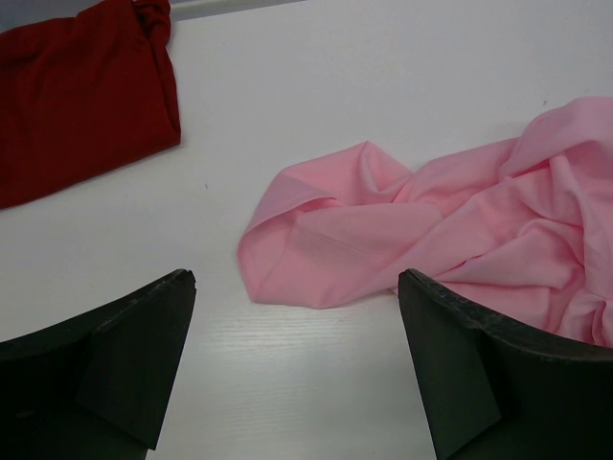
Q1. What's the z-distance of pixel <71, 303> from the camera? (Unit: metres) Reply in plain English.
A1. That's 0.382 m.

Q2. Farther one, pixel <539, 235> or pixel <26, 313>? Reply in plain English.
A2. I think pixel <26, 313>.

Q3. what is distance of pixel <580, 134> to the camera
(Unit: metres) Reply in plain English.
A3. 0.277 m, roughly.

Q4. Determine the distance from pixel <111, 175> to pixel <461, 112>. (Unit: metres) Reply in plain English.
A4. Roughly 0.390 m in a straight line.

